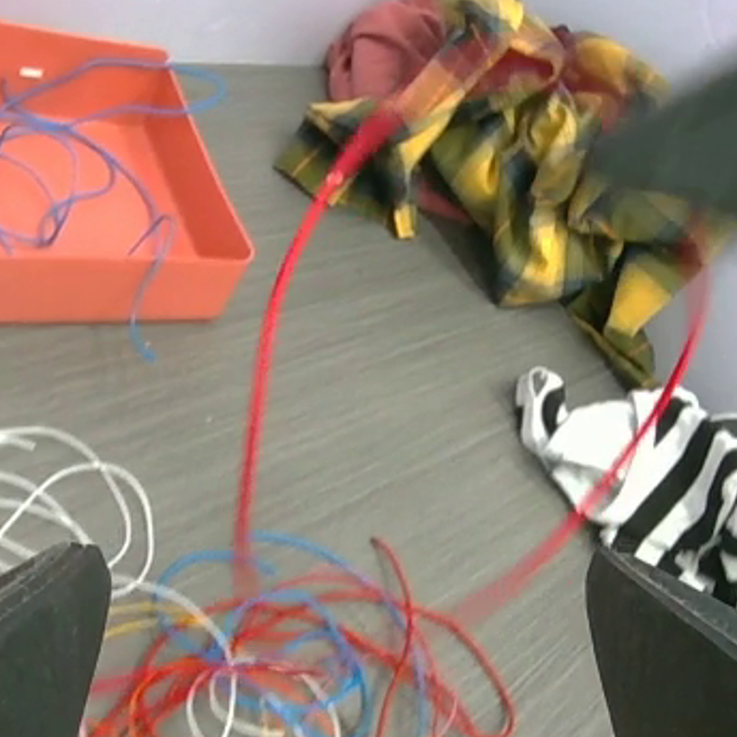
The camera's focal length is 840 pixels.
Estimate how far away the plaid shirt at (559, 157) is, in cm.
67.0
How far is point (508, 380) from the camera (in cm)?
69.4
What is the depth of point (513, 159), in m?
0.685
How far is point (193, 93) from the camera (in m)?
0.700
